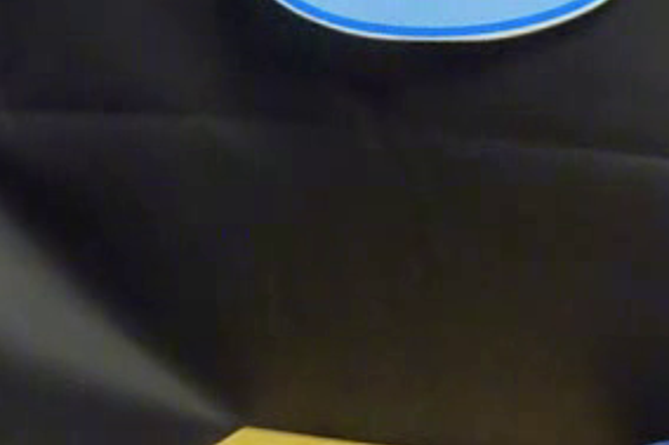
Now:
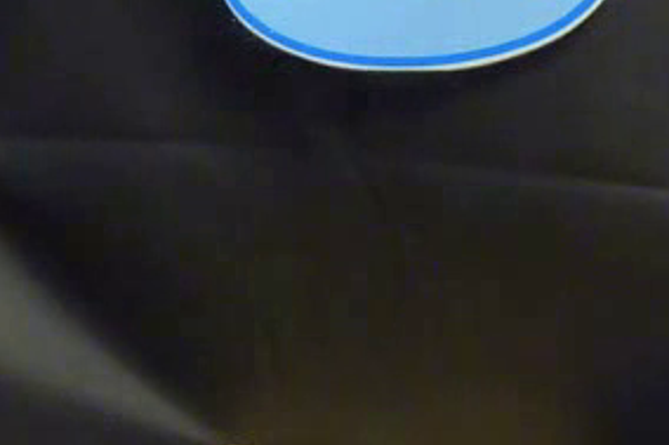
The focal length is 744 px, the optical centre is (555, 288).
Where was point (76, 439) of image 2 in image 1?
[88, 421]
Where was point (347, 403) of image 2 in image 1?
[368, 382]
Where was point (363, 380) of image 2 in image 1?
[386, 357]
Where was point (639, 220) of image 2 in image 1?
out of view
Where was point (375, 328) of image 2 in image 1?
[399, 304]
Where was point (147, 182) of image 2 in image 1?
[165, 156]
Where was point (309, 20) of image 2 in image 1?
out of view
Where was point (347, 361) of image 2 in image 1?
[369, 338]
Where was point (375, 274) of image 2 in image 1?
[400, 249]
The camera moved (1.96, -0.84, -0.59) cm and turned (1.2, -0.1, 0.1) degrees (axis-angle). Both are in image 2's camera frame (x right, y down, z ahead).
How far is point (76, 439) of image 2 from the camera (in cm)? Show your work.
Match in image 1: (88, 421)
Lens distortion: too large to triangulate
Depth ~ 55.9 cm
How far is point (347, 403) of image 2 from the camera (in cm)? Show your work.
Match in image 1: (368, 382)
Lens distortion: too large to triangulate
Depth ~ 56.2 cm
